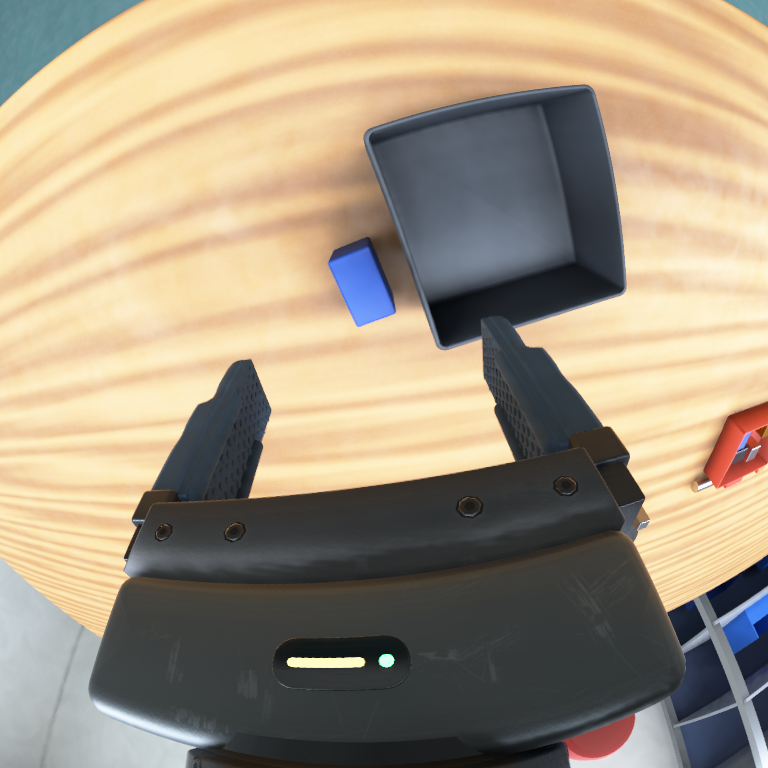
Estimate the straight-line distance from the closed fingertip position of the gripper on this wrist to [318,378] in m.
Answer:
0.181

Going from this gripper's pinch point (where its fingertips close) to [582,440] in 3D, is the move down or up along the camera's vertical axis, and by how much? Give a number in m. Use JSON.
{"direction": "down", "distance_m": 0.020}

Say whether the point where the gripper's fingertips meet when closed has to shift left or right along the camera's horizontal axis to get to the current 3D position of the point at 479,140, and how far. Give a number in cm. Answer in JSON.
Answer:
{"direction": "right", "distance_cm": 7.5}

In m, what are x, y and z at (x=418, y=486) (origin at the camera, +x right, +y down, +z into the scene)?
(0.006, 0.019, 0.066)

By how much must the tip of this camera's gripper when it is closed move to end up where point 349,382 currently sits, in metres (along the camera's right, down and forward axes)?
(-0.025, 0.006, 0.177)

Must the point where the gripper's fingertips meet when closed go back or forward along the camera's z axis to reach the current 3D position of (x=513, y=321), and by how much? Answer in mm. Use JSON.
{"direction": "forward", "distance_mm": 74}

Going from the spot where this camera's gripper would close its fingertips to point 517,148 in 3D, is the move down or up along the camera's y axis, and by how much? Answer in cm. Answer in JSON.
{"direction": "up", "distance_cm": 16.6}

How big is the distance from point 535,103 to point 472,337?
18.5cm

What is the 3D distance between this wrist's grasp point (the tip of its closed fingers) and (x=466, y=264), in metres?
0.162

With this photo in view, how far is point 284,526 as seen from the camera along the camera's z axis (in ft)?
0.204

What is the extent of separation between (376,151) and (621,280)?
0.190 metres

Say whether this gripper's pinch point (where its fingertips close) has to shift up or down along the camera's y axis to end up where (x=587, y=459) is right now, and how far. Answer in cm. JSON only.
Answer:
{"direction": "down", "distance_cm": 2.1}

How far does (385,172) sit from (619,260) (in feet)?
0.563

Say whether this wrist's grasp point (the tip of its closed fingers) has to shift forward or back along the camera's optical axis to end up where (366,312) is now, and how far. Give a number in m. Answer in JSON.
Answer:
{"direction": "forward", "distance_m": 0.100}

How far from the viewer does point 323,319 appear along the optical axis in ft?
0.974

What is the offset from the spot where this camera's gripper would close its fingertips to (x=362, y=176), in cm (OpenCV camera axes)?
(-0.9, -14.1, 8.4)

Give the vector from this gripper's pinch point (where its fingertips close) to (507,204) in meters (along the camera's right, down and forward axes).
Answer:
(0.099, -0.128, 0.093)

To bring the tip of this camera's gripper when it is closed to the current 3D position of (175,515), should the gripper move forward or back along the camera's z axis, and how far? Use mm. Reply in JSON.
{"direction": "back", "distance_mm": 86}

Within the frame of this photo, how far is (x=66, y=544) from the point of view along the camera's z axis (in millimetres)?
516

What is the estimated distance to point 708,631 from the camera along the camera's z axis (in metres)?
1.194
